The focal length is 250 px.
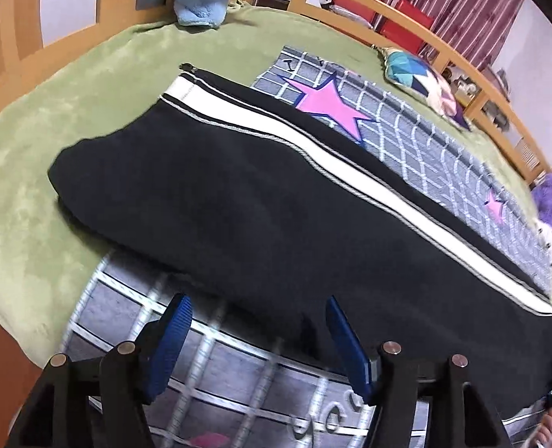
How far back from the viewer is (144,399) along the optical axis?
2.10 inches

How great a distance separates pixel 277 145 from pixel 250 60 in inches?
11.15

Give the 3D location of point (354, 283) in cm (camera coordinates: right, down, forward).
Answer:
(6.1, 4.5, 18.4)

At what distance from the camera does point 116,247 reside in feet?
0.479

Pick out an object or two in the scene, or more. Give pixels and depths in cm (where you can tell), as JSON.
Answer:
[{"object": "green bedspread", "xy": [18, 146]}, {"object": "colourful cushion", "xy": [421, 81], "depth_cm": 60.9}, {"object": "grey checked blanket", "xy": [246, 374], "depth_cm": 13.4}, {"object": "wooden rail", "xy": [405, 28]}]

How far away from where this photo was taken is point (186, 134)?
0.665ft

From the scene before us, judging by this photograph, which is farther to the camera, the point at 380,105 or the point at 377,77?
the point at 377,77

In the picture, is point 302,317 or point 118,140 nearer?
point 302,317

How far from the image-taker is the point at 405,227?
245 millimetres

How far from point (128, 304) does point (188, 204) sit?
0.080 meters

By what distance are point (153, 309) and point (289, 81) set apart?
38.8 centimetres

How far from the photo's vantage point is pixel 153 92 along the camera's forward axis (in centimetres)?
25.9

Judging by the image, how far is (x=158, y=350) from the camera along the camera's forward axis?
6.9cm

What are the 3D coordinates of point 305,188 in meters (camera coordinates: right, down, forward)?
(0.026, -0.031, 0.217)

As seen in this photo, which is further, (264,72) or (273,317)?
(264,72)

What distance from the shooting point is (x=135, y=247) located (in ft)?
0.468

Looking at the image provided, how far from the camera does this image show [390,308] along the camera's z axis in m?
0.183

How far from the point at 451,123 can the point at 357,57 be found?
0.387 meters
